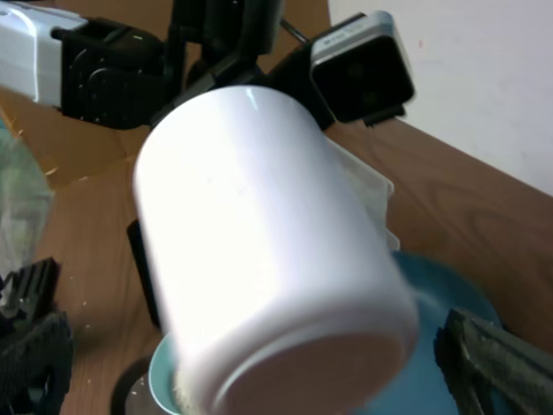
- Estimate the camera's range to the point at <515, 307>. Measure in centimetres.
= 41.2
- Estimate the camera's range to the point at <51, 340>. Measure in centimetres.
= 7.9
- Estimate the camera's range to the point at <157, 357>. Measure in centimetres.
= 39.5
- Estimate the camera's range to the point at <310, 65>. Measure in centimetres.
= 18.5
